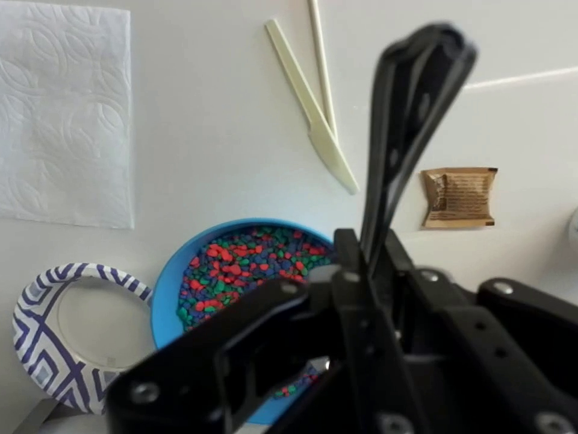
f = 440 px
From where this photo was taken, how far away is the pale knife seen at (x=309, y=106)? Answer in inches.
Around 13.6 inches.

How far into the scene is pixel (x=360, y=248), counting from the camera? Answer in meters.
Depth: 0.153 meters.

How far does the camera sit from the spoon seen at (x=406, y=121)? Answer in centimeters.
12.8 centimeters.

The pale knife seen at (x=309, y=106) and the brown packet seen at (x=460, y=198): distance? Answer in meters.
Straight line: 0.142 meters.

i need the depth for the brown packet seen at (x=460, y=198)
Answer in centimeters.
The camera is 35.8 centimeters from the brown packet seen at (x=460, y=198).

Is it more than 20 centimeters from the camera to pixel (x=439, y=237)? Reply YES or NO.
YES

